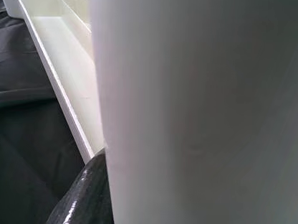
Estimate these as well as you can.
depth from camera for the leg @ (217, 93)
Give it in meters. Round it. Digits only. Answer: 0.05
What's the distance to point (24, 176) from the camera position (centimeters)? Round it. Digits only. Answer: 21
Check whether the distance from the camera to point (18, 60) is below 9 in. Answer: no
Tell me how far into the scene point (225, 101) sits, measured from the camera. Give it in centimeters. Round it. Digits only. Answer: 5
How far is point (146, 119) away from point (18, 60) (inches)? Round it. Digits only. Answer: 12
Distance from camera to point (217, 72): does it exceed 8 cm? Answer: no
